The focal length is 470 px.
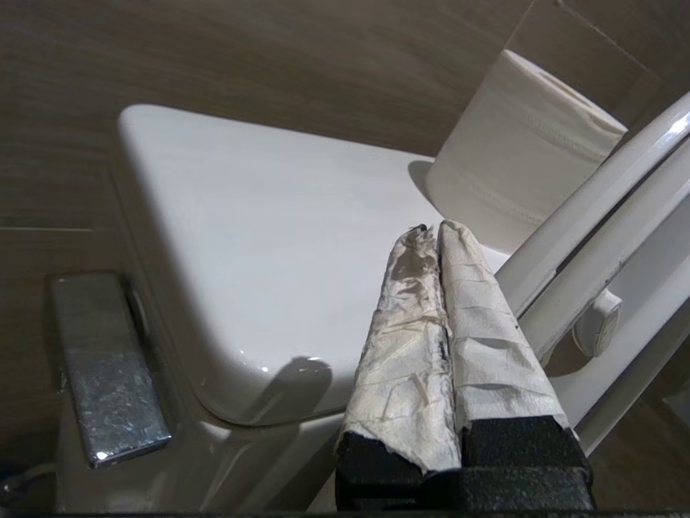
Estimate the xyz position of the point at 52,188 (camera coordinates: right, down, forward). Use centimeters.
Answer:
(-21.5, -5.2, 36.6)

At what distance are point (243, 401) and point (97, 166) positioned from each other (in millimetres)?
286

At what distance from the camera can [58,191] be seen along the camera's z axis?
37.0cm

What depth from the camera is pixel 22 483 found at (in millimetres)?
556

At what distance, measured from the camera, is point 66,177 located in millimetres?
366

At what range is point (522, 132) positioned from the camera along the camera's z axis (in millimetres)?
262

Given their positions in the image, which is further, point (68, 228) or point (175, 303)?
point (68, 228)

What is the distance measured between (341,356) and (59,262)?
0.33m

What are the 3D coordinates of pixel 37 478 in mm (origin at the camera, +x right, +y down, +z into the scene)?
(-350, 251, 562)

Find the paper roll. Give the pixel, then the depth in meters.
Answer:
(522, 147), 0.266 meters

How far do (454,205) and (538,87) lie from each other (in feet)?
0.28

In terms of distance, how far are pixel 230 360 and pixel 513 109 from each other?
206 millimetres

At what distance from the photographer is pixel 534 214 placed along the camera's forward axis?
0.954 ft

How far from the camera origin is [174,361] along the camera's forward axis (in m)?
0.18

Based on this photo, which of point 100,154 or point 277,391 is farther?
point 100,154

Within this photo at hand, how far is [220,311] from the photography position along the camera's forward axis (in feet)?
0.55

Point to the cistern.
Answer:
(273, 245)

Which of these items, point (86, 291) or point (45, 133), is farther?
point (45, 133)

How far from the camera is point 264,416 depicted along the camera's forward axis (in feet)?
0.54
